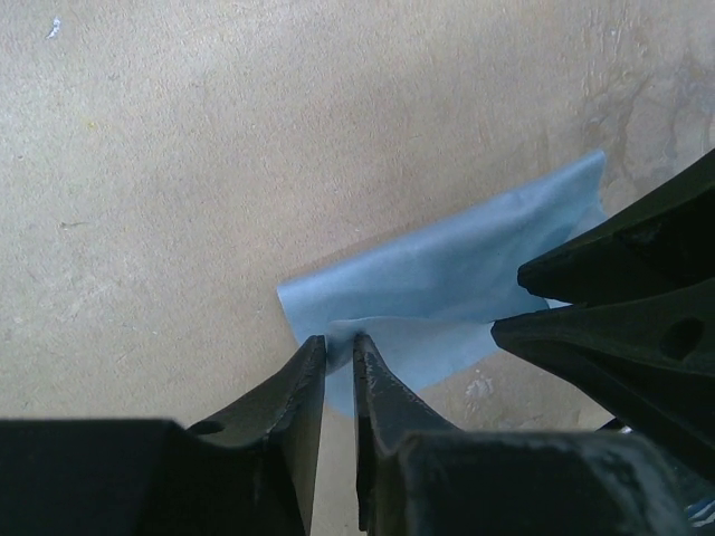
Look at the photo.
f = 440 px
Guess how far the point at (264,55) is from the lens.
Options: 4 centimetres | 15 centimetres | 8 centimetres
15 centimetres

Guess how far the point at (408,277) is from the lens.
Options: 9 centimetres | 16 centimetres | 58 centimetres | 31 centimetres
16 centimetres

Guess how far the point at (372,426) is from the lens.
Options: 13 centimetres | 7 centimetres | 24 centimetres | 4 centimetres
7 centimetres

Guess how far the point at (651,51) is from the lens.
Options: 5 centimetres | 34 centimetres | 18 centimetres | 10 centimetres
18 centimetres

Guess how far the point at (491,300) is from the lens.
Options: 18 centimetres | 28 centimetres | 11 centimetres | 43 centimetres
18 centimetres

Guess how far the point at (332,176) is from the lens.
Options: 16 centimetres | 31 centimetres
16 centimetres

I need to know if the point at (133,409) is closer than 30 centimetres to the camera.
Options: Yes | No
Yes

